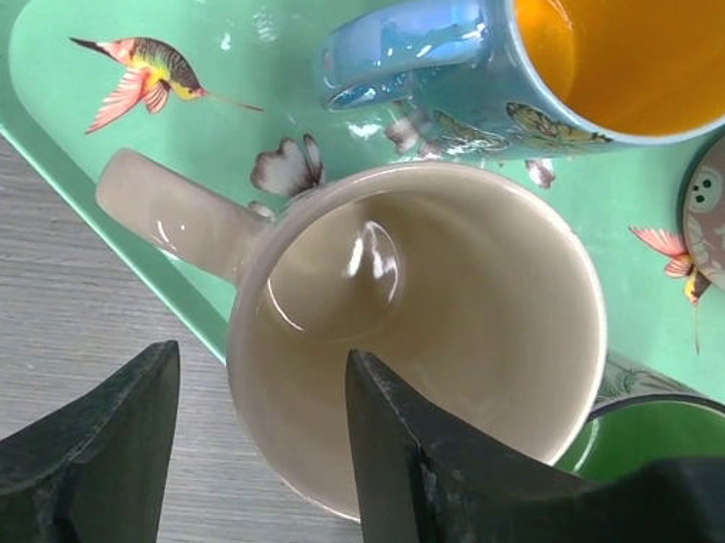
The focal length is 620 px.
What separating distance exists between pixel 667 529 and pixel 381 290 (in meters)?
0.220

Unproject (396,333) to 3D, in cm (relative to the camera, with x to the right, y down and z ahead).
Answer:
(1.2, 2.4, 24.2)

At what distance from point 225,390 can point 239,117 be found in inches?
4.96

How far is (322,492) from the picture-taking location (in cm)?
15.3

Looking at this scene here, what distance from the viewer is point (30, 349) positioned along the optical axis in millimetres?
264

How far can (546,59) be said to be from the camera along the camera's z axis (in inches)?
11.04

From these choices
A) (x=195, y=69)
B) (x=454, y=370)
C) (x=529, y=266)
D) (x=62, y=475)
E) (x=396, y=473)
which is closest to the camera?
(x=62, y=475)

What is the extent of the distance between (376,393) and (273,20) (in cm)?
20.5

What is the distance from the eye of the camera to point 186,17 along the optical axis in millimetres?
256

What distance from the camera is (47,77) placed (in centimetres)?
24.6

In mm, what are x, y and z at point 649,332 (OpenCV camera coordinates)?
(139, 30, 325)

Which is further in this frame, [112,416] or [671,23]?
[671,23]

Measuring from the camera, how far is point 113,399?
0.097 m

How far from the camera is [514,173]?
0.297m

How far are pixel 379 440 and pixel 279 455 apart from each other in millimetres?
59

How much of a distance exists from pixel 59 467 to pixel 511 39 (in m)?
0.150

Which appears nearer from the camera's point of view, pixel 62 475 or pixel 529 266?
pixel 62 475

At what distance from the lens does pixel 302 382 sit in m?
0.201

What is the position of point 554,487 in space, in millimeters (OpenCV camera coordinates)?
(21, 24, 72)

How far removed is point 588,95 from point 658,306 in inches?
4.59

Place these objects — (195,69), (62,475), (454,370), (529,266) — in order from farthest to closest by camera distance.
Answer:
(195,69) > (454,370) > (529,266) > (62,475)

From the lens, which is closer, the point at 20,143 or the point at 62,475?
the point at 62,475

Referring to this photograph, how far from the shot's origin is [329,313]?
255 millimetres
